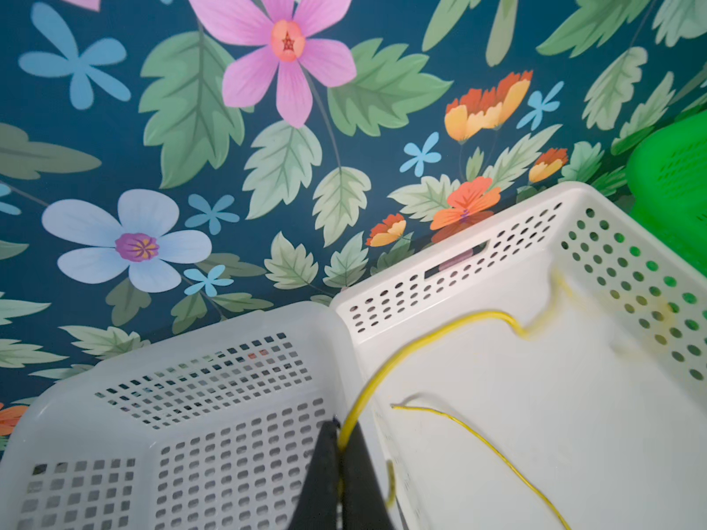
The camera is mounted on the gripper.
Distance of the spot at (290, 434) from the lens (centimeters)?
The spot at (290, 434) sits about 28.4 cm away.

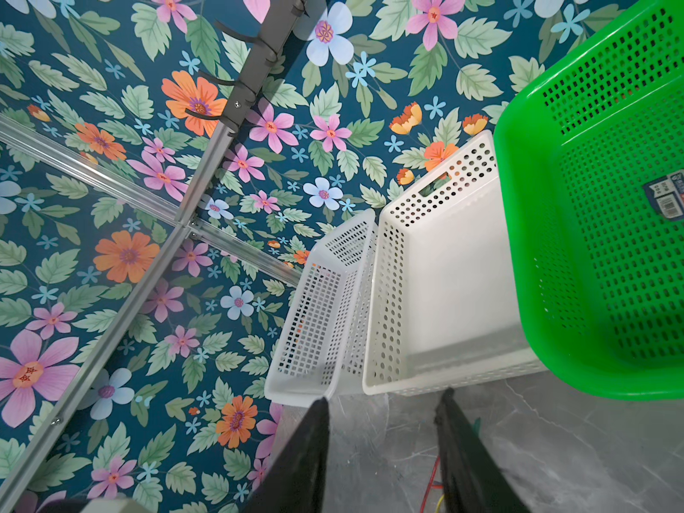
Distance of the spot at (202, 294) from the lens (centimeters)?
The spot at (202, 294) sits about 81.5 cm away.

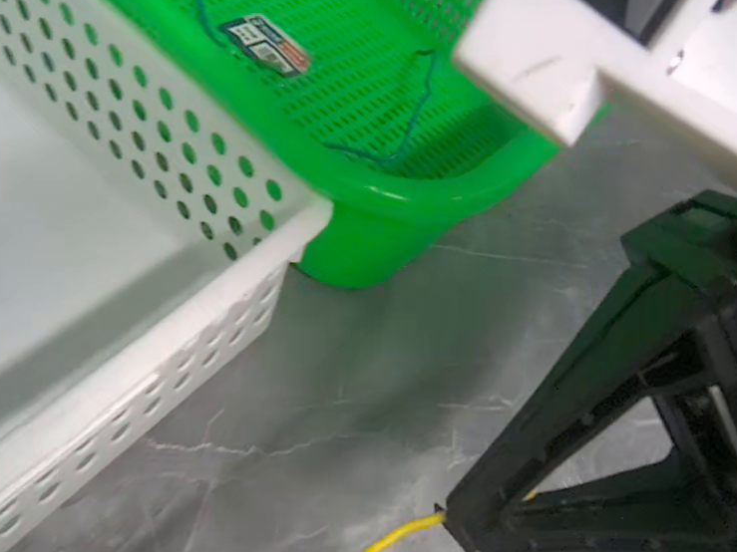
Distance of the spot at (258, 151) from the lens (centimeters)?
The spot at (258, 151) sits about 26.9 cm away.

